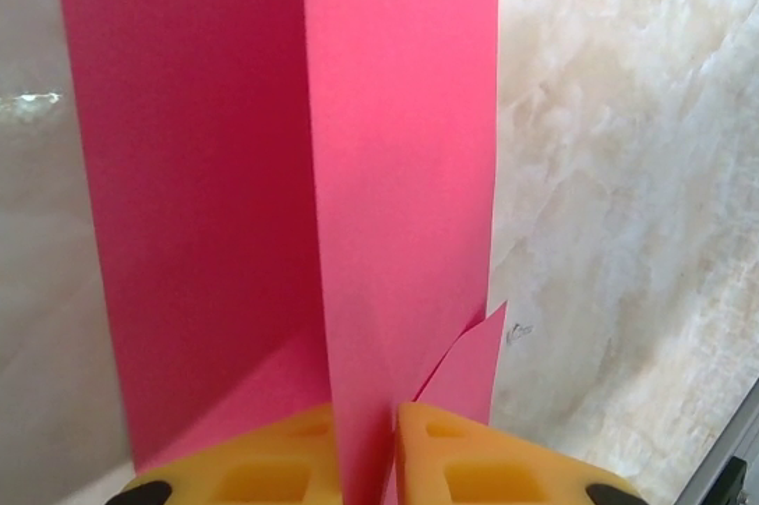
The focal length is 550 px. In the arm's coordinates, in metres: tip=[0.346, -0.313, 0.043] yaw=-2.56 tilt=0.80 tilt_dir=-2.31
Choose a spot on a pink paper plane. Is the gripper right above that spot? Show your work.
Pink paper plane: pixel (403, 138)
Going straight down, the gripper lands at: (313, 385)
Gap right in the picture: about 0.024 m
Gap up in the picture: about 0.045 m
Picture right, in the arm's axes = (cos(yaw), sin(yaw)) = (cos(-2.56), sin(-2.56)) = (-0.836, -0.549)
Picture up, in the arm's axes = (-sin(yaw), cos(yaw)) = (0.549, -0.836)
Move = gap right * picture right + gap up * picture up = 0.024 * (-0.836, -0.549) + 0.045 * (0.549, -0.836) = (0.005, -0.051) m
Target = tip + move = (0.346, -0.313) + (0.005, -0.051) = (0.351, -0.364) m
Length of the move = sqrt(0.005^2 + (-0.051)^2) = 0.051 m
Lined up (within 0.02 m)? 0.051 >= 0.02, so no
